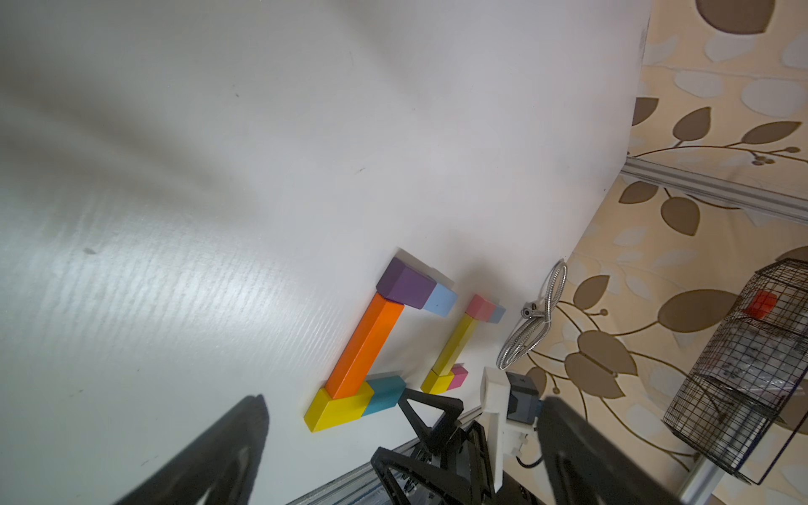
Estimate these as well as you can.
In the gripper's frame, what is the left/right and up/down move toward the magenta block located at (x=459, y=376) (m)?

right: 0.090; down: 0.283

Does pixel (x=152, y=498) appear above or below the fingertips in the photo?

below

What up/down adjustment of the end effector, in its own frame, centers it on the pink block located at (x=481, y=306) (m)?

down: 0.147

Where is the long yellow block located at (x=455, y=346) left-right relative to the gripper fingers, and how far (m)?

right: 0.070

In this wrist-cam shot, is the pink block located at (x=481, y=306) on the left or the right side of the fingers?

right

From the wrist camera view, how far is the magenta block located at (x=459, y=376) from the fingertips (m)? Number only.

0.392

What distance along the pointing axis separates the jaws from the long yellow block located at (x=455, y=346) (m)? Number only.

0.226

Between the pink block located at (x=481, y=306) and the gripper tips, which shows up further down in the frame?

the gripper tips

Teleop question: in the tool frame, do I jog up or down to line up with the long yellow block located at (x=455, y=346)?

down

